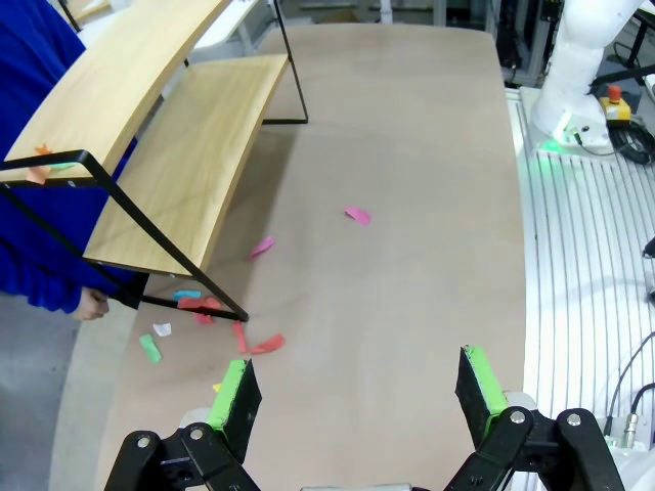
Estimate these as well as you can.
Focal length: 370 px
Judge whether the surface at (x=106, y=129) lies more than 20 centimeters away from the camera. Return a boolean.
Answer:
true
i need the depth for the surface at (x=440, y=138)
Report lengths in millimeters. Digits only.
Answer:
635
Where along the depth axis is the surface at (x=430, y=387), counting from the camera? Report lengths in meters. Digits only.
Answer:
0.447
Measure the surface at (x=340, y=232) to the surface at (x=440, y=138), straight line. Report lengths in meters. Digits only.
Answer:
0.263
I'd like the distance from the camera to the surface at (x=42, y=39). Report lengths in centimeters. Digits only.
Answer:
38.5
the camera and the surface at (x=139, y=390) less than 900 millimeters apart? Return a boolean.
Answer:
true
